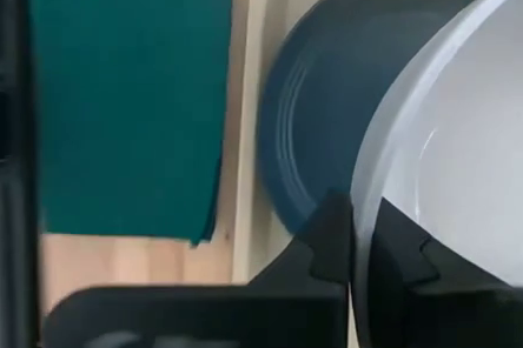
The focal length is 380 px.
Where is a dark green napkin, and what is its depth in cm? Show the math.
Pixel: (119, 74)
Endpoints: (38, 88), (226, 88)
Size in the image = 226 - 38 = 188 px
Real size ≈ 11.5 cm
Depth = focal length * real size / size in the image = 380 * 11.5 / 188 = 23.2 cm
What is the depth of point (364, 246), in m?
0.08
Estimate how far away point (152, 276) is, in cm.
25.6
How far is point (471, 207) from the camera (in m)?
0.13
